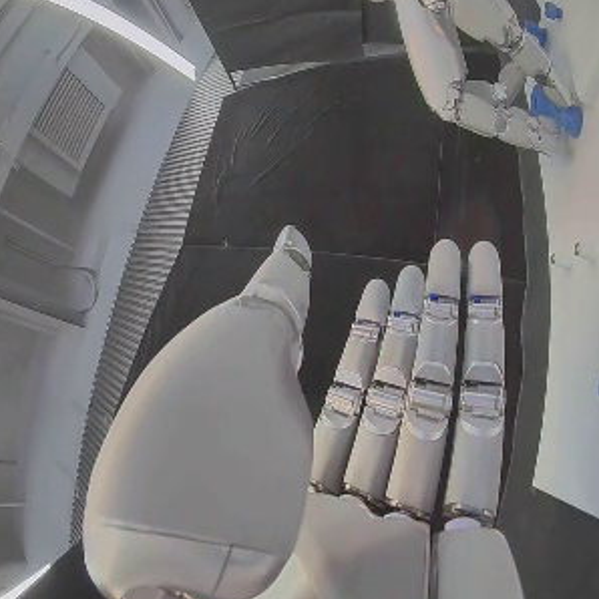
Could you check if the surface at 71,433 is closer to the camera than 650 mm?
No

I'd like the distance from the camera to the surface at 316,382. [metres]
Approx. 0.771 m

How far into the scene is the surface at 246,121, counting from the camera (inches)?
Approx. 48.7 in

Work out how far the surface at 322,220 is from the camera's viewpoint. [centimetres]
Approx. 90.8 cm

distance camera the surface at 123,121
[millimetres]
Approx. 1739 mm

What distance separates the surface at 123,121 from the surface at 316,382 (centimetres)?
Approx. 218.7 cm

